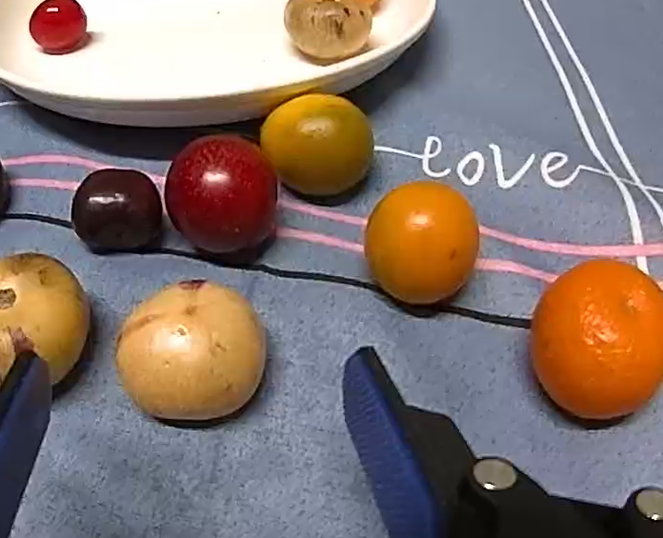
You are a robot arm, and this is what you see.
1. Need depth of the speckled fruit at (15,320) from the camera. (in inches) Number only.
5.6
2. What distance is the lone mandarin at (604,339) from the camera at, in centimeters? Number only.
14.5
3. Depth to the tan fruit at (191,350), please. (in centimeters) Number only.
14.4
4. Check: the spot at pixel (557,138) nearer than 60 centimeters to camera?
Yes.
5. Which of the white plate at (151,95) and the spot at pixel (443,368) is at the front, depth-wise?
spot at pixel (443,368)
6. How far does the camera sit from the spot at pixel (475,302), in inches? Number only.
7.5
